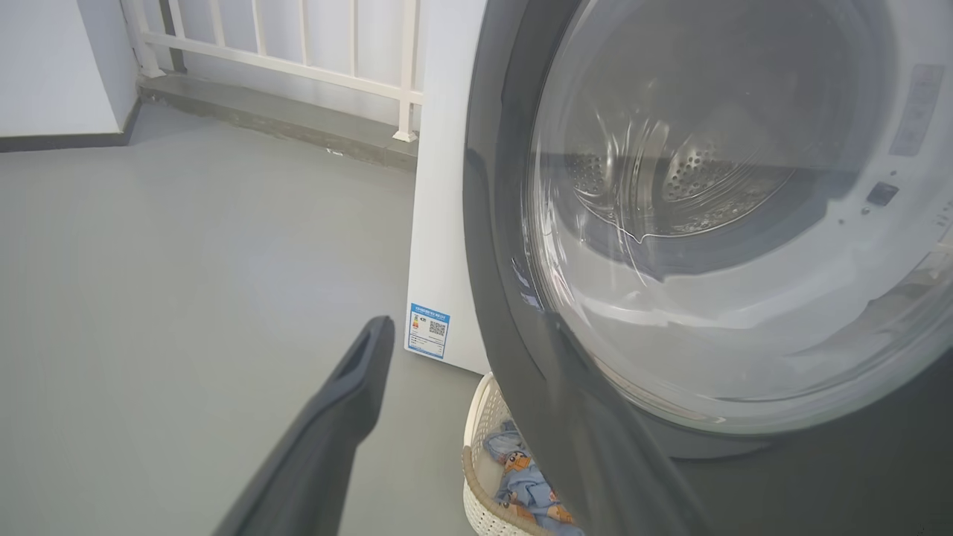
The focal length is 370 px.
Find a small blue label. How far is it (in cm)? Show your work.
Pixel: (428, 330)
Edges: (409, 328), (447, 335)
Size in the image = sqrt((447 - 409)^2 + (335 - 328)^2) = 39 px
Real size ≈ 6.6 cm
Depth = focal length * real size / size in the image = 370 * 6.6 / 39 = 62.6 cm
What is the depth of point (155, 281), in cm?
69.3
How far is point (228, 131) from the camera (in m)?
1.254
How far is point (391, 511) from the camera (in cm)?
46.9
